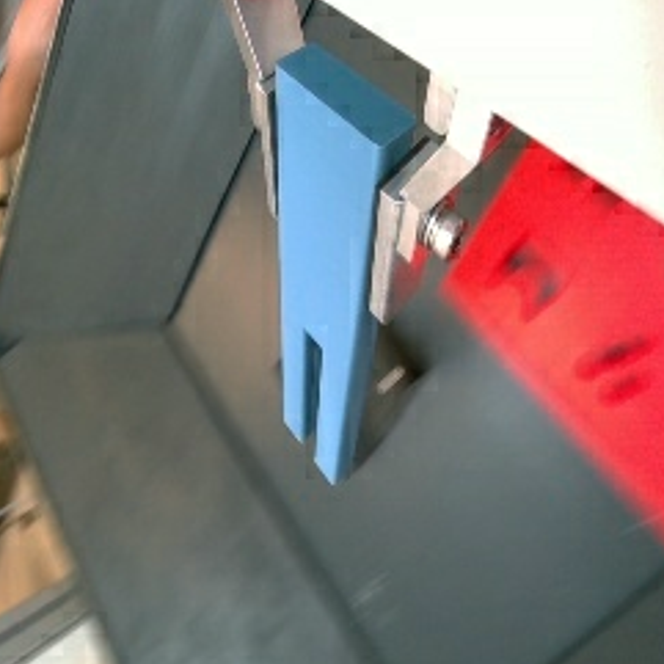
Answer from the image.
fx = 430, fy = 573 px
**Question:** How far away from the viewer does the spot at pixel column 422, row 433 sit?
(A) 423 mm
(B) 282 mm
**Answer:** (A)

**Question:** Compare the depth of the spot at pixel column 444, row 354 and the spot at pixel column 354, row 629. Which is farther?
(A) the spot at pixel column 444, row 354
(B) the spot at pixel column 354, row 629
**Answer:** (B)

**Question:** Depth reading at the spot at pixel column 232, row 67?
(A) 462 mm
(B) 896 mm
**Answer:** (A)

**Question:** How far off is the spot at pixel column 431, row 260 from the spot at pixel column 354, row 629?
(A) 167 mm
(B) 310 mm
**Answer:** (B)

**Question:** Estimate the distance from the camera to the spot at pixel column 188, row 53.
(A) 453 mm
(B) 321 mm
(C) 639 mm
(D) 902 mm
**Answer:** (A)

